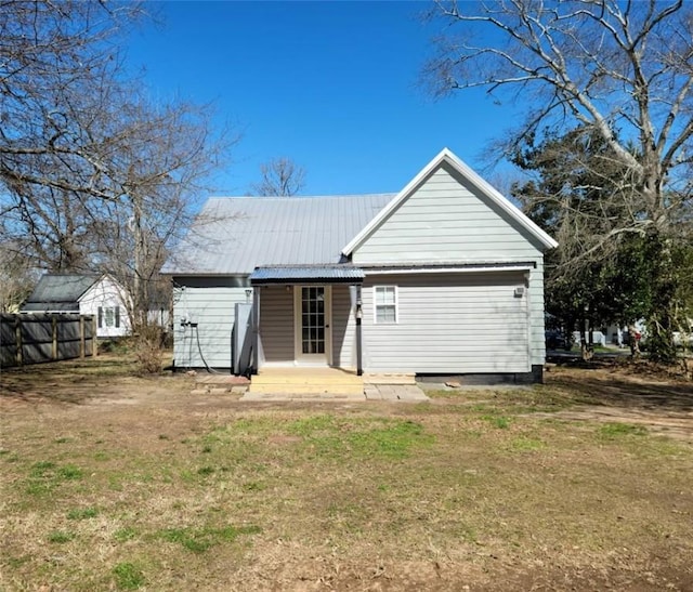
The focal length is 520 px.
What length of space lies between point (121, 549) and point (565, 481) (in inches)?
171

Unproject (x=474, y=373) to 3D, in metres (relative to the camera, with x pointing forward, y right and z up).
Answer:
(13.21, 3.25, -1.97)

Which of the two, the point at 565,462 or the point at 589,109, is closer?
the point at 565,462

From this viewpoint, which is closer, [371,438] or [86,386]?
[371,438]

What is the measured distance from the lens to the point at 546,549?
3.90 metres

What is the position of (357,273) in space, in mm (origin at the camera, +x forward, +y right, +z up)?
(12664, 276, 552)

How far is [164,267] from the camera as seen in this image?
14258 mm

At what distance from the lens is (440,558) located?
3.76 m

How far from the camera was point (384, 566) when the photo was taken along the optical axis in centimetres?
365

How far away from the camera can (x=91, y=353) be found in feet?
74.8

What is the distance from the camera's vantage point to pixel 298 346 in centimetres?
1396

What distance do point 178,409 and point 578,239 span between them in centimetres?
1458

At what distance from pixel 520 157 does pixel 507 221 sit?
13936mm

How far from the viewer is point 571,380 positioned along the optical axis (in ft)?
47.2

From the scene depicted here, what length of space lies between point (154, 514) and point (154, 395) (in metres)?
7.22

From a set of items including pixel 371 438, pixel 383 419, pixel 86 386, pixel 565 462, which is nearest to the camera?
pixel 565 462

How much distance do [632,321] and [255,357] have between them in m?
12.4

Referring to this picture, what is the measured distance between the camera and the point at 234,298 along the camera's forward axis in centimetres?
1427

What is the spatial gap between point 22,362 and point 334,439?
14.9 metres

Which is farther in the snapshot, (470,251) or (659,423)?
(470,251)

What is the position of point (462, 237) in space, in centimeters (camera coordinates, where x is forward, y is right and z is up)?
(1331, 297, 149)

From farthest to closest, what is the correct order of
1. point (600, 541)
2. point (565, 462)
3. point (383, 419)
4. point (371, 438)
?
point (383, 419)
point (371, 438)
point (565, 462)
point (600, 541)

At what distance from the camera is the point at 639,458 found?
6.50 meters
